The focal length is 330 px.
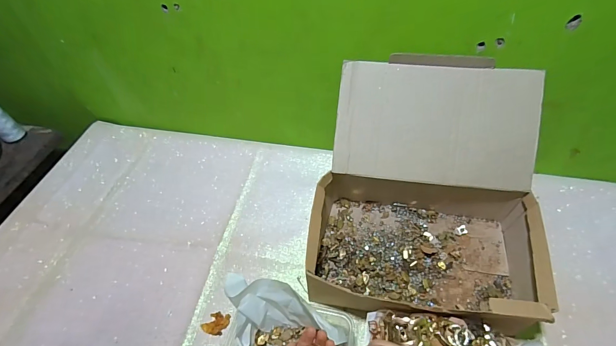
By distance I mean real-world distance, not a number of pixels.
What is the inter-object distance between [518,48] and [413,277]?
385 millimetres

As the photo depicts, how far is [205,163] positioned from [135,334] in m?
0.34

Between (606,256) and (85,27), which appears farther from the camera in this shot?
(85,27)

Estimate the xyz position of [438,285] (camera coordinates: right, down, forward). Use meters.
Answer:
(0.211, 0.183, 0.526)

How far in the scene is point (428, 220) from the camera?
1.970 ft

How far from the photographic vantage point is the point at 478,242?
0.57 m

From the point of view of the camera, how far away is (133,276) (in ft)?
1.87

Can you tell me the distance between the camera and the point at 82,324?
0.53 meters

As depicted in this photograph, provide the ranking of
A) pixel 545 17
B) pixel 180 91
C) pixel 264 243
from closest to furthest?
pixel 545 17 < pixel 264 243 < pixel 180 91

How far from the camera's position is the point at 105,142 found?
2.509 feet

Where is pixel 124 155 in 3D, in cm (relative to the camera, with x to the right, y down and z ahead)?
(-40.2, -3.9, 74.3)

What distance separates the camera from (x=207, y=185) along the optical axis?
0.69 m

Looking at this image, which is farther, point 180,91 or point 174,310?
point 180,91

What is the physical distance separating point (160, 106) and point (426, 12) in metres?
0.57

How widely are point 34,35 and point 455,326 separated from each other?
2.935ft

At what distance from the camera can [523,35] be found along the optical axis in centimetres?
47.1

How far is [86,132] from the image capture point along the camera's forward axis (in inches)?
30.80

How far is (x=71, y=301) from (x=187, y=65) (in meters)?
0.46

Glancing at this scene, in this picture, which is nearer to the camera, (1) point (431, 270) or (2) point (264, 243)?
(1) point (431, 270)

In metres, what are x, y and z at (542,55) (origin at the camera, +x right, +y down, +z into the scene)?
(0.347, -0.174, 0.483)

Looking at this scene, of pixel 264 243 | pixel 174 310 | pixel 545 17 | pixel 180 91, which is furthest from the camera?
pixel 180 91

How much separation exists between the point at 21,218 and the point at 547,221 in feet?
3.21

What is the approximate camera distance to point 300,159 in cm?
71.7
